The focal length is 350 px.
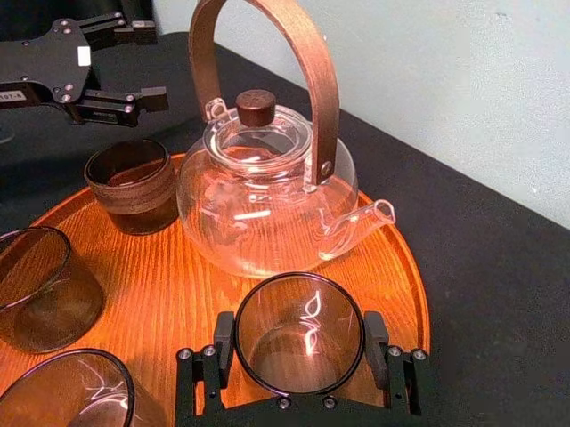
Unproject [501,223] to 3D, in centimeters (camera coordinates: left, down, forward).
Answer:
(-18.9, 0.4, 30.6)

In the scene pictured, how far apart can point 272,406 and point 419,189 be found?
0.277m

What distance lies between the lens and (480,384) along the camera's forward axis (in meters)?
0.213

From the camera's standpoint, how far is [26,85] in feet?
0.853

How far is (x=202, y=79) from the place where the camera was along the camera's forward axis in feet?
0.856

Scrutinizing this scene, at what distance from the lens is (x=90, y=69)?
0.268m

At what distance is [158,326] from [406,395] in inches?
6.99

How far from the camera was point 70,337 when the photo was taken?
9.34 inches

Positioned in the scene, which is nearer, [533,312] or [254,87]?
[533,312]

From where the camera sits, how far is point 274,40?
1.720 feet

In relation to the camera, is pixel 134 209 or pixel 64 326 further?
pixel 134 209

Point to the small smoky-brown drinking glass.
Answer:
(300, 342)

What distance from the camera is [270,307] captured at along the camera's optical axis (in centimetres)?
19.8

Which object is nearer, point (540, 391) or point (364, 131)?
point (540, 391)

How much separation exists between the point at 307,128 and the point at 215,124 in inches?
2.67

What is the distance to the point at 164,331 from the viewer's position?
24.6 cm

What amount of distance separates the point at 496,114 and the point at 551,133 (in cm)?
4.6

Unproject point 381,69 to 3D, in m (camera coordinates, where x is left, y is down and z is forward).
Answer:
(-0.105, -0.166, 0.388)
